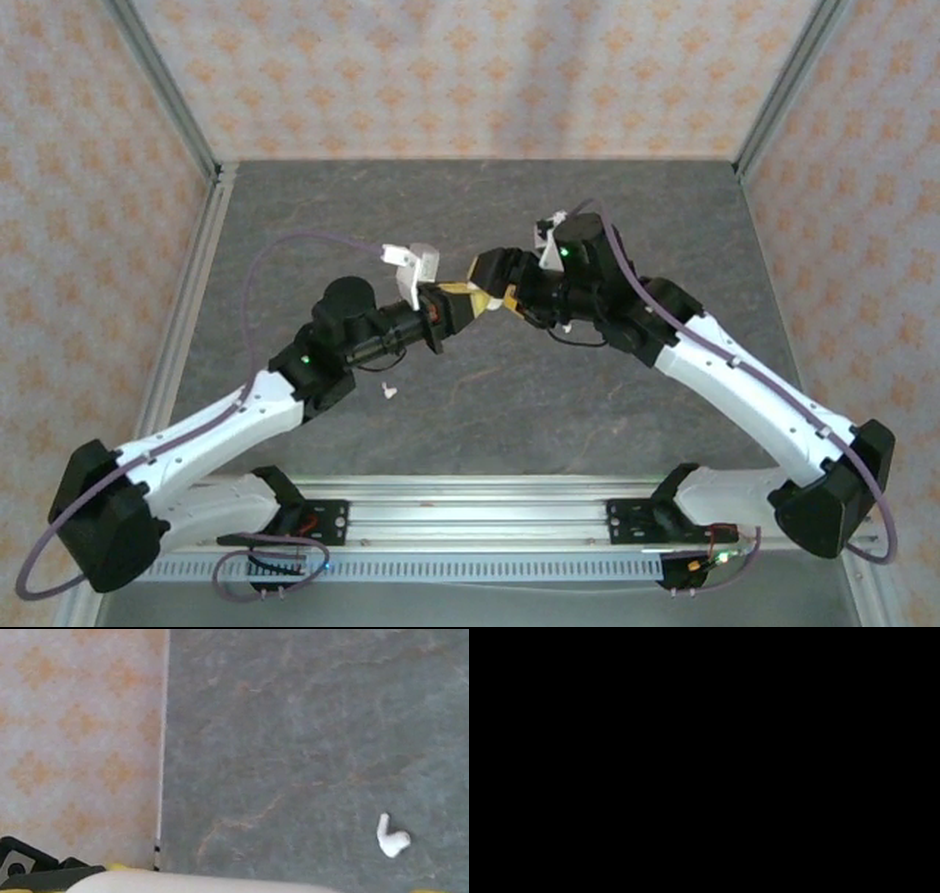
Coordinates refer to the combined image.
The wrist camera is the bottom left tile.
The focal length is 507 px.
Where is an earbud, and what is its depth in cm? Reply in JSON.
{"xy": [392, 843], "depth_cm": 38.0}
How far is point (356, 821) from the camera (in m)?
0.42
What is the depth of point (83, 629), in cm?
72.5
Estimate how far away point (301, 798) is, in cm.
47.5
